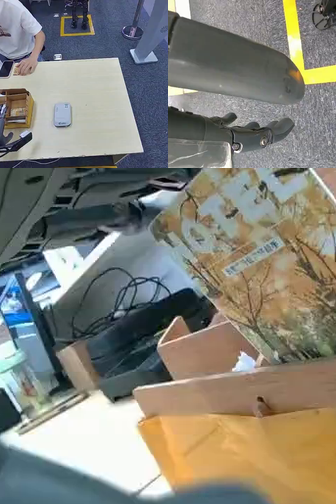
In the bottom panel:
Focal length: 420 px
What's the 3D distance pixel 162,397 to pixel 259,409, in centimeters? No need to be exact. 7 cm.
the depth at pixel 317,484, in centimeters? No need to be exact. 13 cm.
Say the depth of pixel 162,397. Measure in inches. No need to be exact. 8 in.
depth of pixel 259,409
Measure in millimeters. 137 mm.
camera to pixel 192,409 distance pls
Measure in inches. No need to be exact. 7 in.
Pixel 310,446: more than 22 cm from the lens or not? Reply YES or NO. NO.
